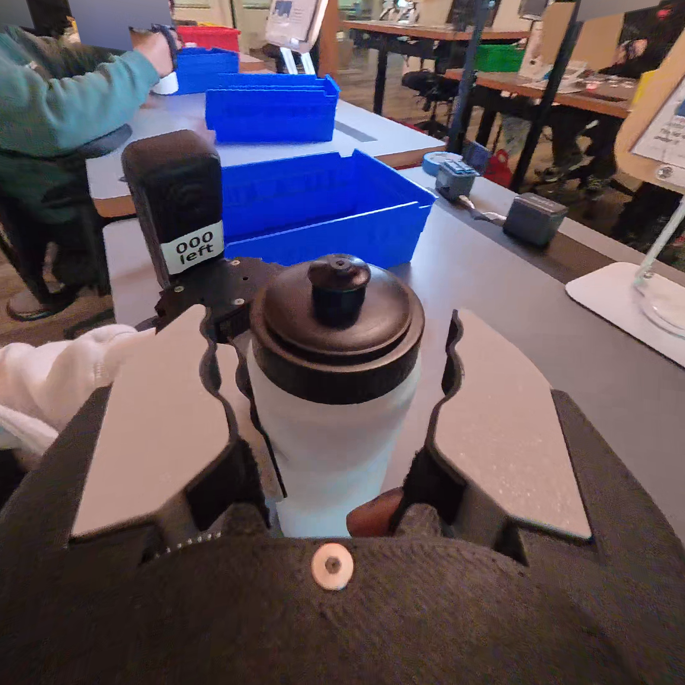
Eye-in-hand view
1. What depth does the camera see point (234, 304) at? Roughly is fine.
20 cm
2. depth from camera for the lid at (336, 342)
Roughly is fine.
11 cm
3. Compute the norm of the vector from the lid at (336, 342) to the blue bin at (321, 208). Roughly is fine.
54 cm
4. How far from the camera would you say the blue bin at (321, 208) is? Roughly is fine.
59 cm
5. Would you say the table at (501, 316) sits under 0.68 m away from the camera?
Yep
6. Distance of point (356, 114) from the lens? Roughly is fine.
99 cm
